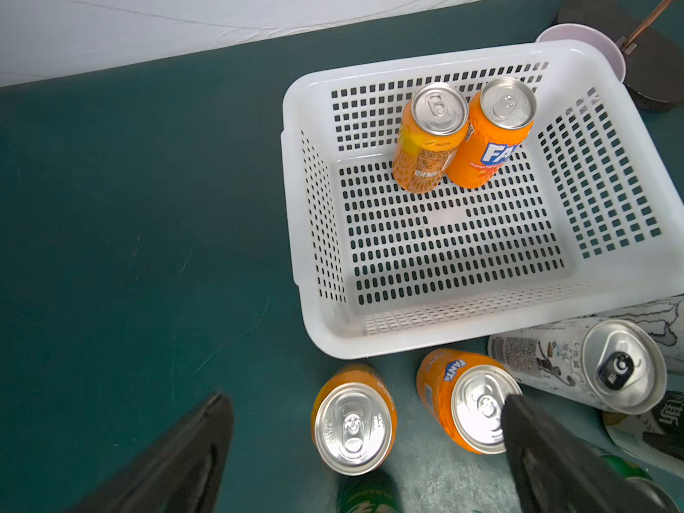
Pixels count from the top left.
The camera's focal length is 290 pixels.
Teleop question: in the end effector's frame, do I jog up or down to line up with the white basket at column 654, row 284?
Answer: down
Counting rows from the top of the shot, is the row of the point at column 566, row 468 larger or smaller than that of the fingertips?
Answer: larger
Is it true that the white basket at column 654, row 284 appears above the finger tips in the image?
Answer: yes
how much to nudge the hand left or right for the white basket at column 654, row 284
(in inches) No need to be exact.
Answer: right by 9in
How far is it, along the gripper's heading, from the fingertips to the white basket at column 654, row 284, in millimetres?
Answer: ~137mm
